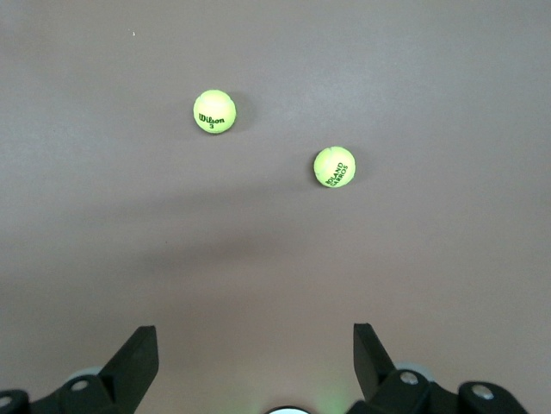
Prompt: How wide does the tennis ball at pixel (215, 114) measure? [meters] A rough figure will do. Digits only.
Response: 0.07

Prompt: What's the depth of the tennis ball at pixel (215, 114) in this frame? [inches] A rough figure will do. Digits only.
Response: 20

